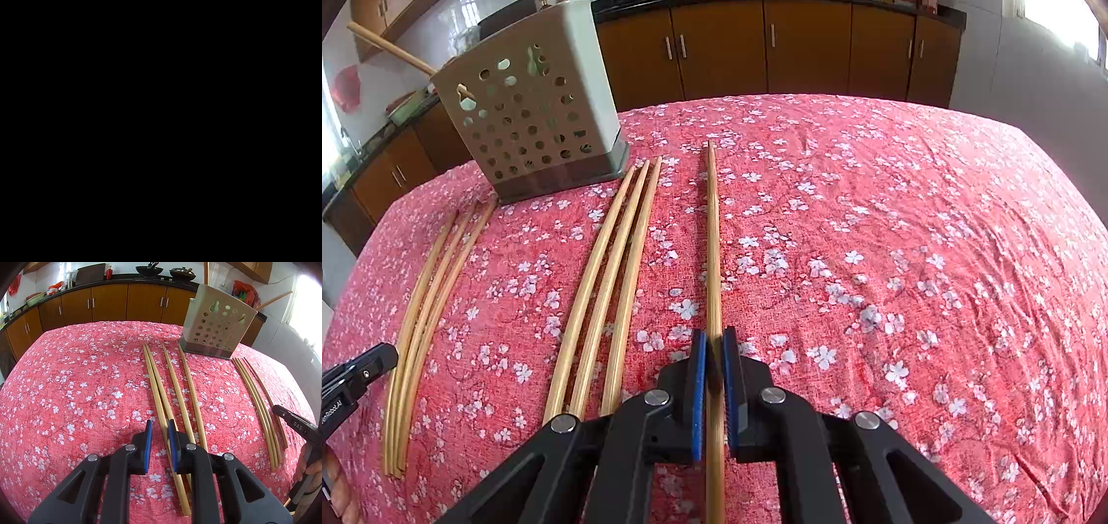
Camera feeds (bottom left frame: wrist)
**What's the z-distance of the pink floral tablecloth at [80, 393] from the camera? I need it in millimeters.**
I'd estimate 141 millimeters.

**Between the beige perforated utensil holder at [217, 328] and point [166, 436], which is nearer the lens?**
Point [166, 436] is in front.

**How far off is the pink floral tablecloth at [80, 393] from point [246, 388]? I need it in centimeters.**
28.6 centimeters or so.

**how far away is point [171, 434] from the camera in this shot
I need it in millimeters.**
Around 94 millimeters.

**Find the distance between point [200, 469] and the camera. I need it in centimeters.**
Looks like 5.5 centimeters.

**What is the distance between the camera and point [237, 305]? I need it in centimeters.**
Close to 14.6 centimeters.

